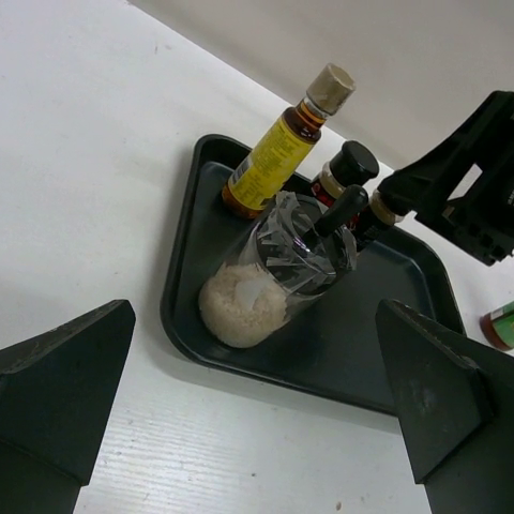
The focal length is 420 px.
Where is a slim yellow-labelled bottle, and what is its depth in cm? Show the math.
Location: (275, 157)
Opposite edges: (232, 210), (345, 71)
Span in pixels = sqrt((345 - 232)^2 + (210 - 71)^2) = 179 px
Physical span ≈ 14.9 cm
Depth = focal length * physical span / span in pixels = 420 * 14.9 / 179 = 35.0 cm
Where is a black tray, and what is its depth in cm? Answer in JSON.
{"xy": [324, 353], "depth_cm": 35.9}
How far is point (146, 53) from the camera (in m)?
0.454
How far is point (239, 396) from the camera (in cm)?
29.3
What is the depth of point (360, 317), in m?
0.411
